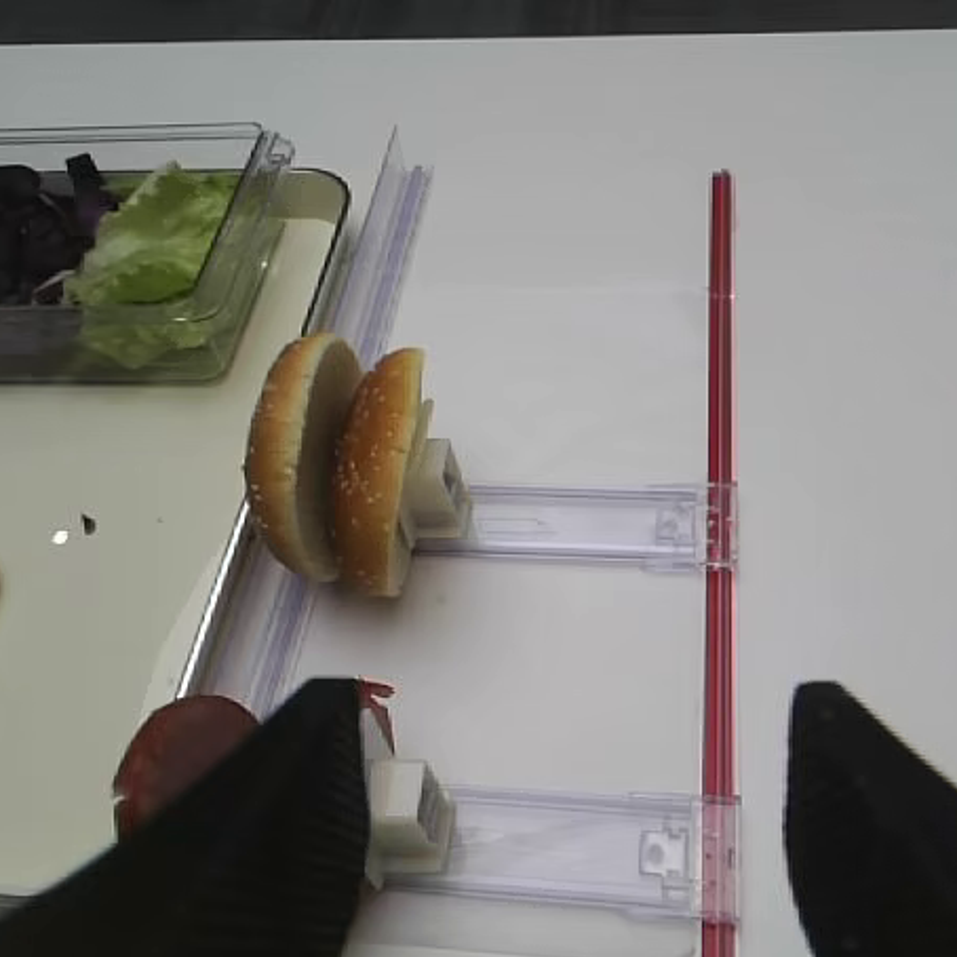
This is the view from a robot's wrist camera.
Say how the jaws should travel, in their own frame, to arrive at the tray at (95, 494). 20.2 centimetres to the left / 9.6 centimetres down / 30.9 centimetres forward
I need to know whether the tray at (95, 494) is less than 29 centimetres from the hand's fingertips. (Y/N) N
